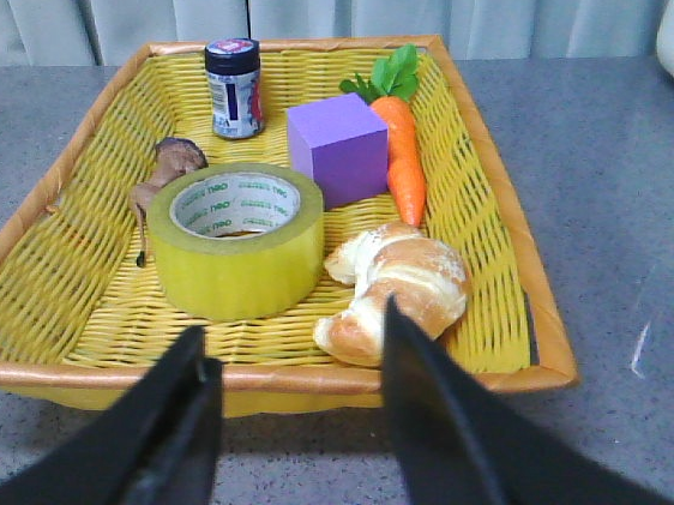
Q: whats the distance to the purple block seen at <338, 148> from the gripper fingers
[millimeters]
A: 314 millimeters.
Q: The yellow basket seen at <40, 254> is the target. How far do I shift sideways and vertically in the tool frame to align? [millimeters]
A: Left by 150 millimeters, then down by 81 millimeters.
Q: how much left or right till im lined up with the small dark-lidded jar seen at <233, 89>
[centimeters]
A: Left by 5.1 centimeters.
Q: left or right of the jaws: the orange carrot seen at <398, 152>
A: Right.
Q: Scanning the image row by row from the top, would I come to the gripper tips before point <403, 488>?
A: Yes.
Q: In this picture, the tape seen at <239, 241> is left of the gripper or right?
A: Left.
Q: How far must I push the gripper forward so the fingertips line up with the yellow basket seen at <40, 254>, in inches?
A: 8.6 inches.
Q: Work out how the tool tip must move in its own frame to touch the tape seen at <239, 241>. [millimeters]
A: Left by 32 millimeters, then down by 69 millimeters, then forward by 211 millimeters.
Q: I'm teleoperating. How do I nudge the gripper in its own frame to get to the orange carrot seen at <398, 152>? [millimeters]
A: Right by 80 millimeters, then down by 51 millimeters, then forward by 338 millimeters.
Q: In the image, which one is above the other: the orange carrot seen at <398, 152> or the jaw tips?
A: The orange carrot seen at <398, 152>.
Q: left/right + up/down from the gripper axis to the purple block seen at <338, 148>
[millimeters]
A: Right by 32 millimeters, then down by 40 millimeters.
